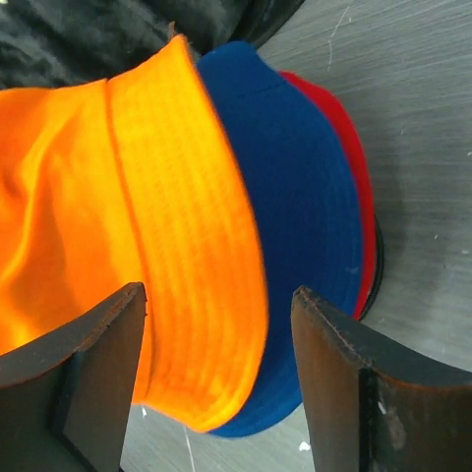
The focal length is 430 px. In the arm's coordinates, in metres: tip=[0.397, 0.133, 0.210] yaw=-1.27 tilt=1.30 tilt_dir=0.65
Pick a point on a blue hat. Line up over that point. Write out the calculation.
Blue hat: pixel (294, 167)
Going straight down, the gripper lands at: (457, 317)
Offset right in the image ≈ -0.012 m
Offset up in the image ≈ 0.069 m
Image right, in the arm's axes = (cos(yaw), sin(yaw)) = (cos(-1.27), sin(-1.27)) = (0.296, -0.955)
Image up, in the arm's axes = (-sin(yaw), cos(yaw)) = (0.955, 0.296)
Move = offset right × image right + offset up × image up = -0.012 × (0.296, -0.955) + 0.069 × (0.955, 0.296) = (0.062, 0.032) m
New position = tip + move = (0.397, 0.133) + (0.062, 0.032) = (0.459, 0.165) m
Distance to move = √(0.062² + 0.032²) = 0.070 m
Lined up before the move (within 0.02 m)? 0.070 ≥ 0.02, so no
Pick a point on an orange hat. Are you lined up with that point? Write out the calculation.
Orange hat: pixel (94, 202)
Going straight down, the gripper lands at: (457, 317)
Offset right in the image ≈ -0.046 m
Offset up in the image ≈ 0.040 m
Image right, in the arm's axes = (cos(yaw), sin(yaw)) = (cos(-1.27), sin(-1.27)) = (0.296, -0.955)
Image up, in the arm's axes = (-sin(yaw), cos(yaw)) = (0.955, 0.296)
Move = offset right × image right + offset up × image up = -0.046 × (0.296, -0.955) + 0.040 × (0.955, 0.296) = (0.025, 0.056) m
New position = tip + move = (0.397, 0.133) + (0.025, 0.056) = (0.422, 0.189) m
Distance to move = √(0.025² + 0.056²) = 0.061 m
Lined up (within 0.02 m)? 0.061 ≥ 0.02, so no
